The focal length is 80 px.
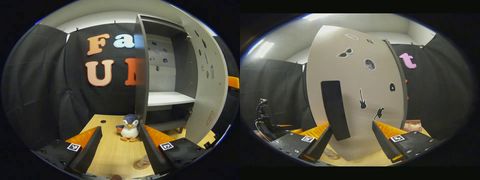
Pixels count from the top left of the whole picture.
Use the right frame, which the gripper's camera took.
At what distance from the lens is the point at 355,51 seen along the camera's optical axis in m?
0.20

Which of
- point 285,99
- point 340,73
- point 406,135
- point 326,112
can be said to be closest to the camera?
point 406,135

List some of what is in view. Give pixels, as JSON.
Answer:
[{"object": "book", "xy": [412, 124]}, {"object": "bottle", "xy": [329, 152]}]

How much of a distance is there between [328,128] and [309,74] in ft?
0.35

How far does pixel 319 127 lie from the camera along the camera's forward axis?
3.95 inches

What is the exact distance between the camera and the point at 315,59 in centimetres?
12.7

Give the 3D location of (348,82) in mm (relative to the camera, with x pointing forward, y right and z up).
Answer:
(165, -24, 18)

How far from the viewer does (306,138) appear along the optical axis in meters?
0.06

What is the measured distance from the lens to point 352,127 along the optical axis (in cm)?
15.7

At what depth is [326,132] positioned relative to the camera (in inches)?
3.68

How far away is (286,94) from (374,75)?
1018mm

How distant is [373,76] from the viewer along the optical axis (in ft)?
0.70

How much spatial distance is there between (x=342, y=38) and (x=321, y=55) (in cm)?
9.9

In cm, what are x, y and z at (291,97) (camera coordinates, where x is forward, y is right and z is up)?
(65.8, -77.7, -9.4)

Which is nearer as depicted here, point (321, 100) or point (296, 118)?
point (321, 100)

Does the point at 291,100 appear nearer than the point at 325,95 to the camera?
No

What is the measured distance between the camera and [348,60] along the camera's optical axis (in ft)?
0.57

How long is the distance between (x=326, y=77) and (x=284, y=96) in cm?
100.1
